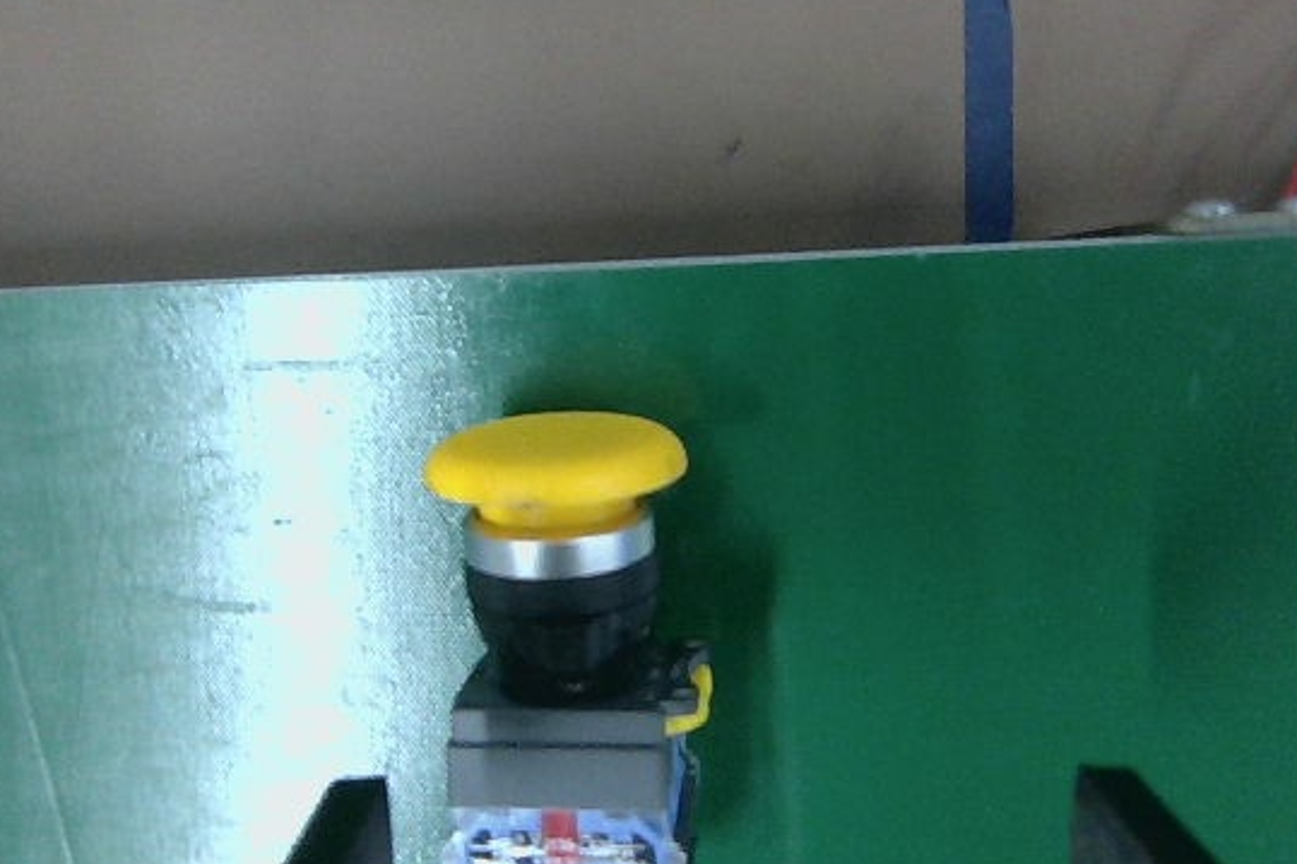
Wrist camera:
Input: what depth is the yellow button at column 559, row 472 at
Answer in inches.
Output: 6.5
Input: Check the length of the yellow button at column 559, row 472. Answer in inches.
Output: 1.6
